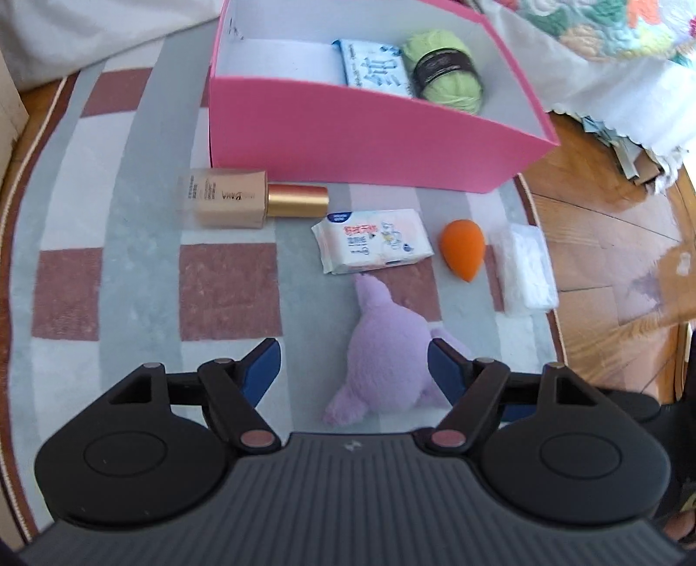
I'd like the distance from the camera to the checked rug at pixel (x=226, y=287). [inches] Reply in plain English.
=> In this image, the depth of the checked rug at pixel (x=226, y=287) is roughly 8.5 in.
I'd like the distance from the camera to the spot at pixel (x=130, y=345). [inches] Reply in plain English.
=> In this image, the depth of the spot at pixel (x=130, y=345) is roughly 7.1 in.
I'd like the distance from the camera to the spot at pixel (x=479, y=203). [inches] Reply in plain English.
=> In this image, the depth of the spot at pixel (x=479, y=203) is roughly 12.9 in.
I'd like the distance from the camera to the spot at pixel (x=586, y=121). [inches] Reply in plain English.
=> In this image, the depth of the spot at pixel (x=586, y=121) is roughly 19.8 in.
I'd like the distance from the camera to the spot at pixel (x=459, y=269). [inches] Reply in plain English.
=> In this image, the depth of the spot at pixel (x=459, y=269) is roughly 10.6 in.
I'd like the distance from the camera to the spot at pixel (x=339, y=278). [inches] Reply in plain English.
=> In this image, the depth of the spot at pixel (x=339, y=278) is roughly 9.7 in.
